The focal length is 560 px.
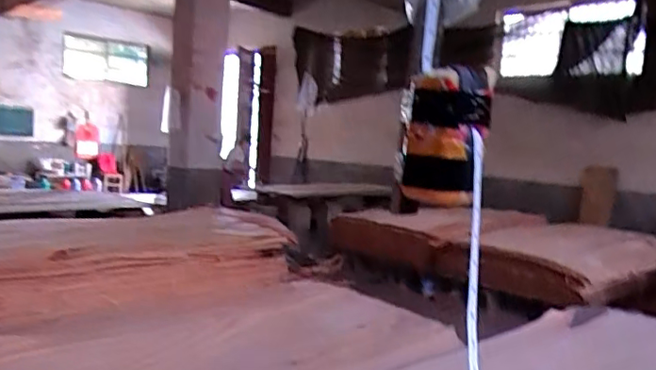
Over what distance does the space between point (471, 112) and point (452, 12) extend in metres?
0.165

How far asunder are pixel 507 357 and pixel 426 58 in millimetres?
1338

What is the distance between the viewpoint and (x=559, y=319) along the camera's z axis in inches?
89.77

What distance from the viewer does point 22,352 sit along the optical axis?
7.456ft

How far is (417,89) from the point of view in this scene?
2.184 feet

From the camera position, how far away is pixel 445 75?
2.107 ft

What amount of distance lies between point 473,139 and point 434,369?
1.305 meters

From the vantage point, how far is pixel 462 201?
691mm

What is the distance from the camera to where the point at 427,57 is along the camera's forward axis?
2.634 ft

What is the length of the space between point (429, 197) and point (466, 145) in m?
0.076

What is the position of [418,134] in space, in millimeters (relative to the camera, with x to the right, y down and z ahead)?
(107, -59, 659)

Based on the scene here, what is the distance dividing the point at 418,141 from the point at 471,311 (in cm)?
22.1

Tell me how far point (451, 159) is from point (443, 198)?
48mm

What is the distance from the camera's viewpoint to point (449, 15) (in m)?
0.733

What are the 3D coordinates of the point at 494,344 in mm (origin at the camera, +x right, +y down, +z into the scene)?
(584, 558, 1973)

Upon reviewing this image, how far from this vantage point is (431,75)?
645mm

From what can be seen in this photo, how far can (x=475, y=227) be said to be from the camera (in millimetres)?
679

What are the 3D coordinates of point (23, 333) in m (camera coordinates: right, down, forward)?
(-1.274, 0.620, 2.349)
